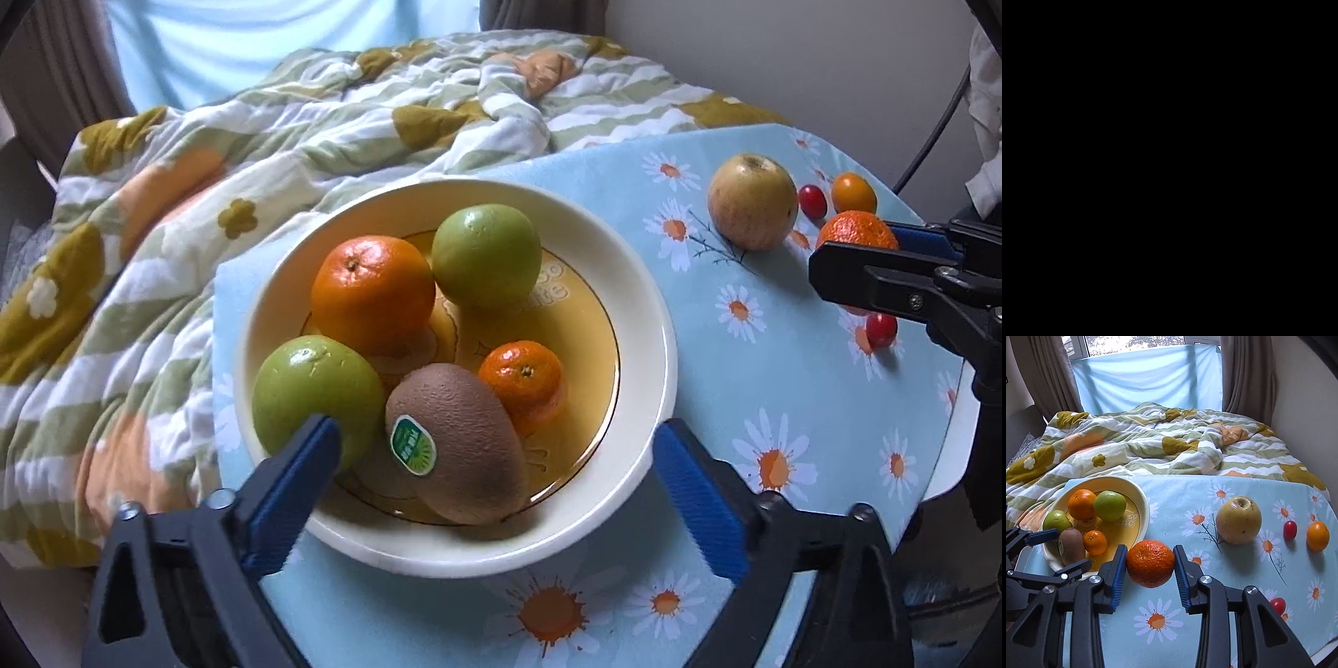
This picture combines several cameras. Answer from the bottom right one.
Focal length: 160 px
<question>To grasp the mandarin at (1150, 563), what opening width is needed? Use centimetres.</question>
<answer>3.3 cm or so.</answer>
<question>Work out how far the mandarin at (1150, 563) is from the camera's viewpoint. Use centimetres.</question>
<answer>Around 9.7 cm.</answer>
